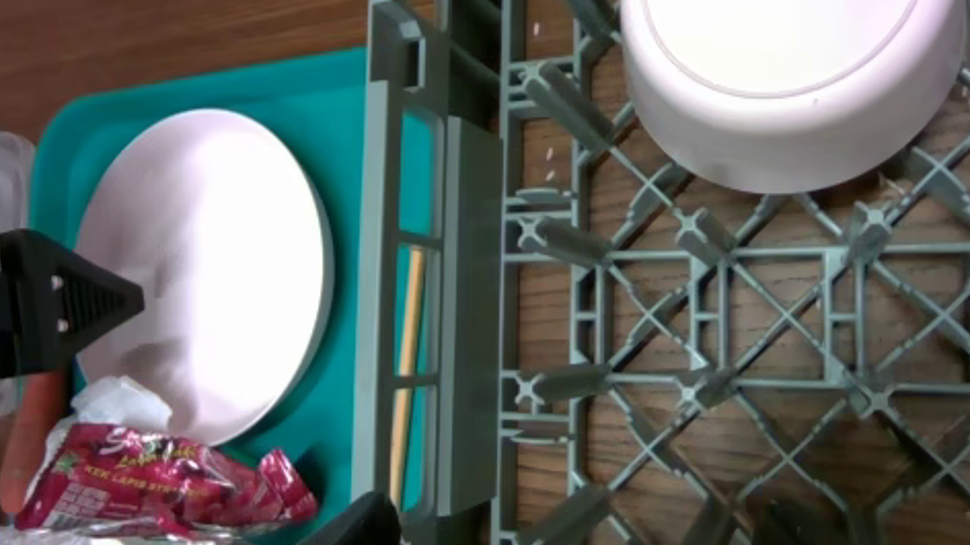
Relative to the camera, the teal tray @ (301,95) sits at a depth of 37.0 cm.
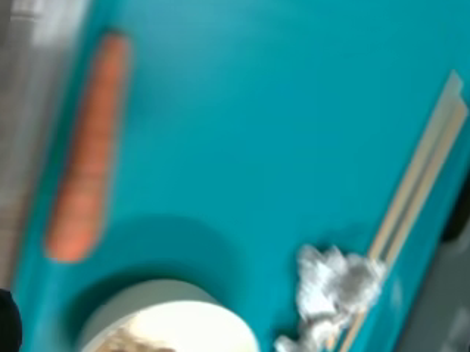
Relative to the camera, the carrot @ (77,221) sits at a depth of 25.3 cm.
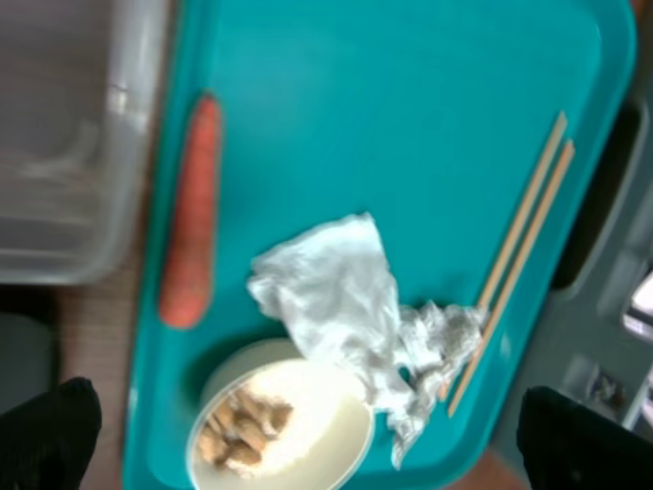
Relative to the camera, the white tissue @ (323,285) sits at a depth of 25.6 cm.
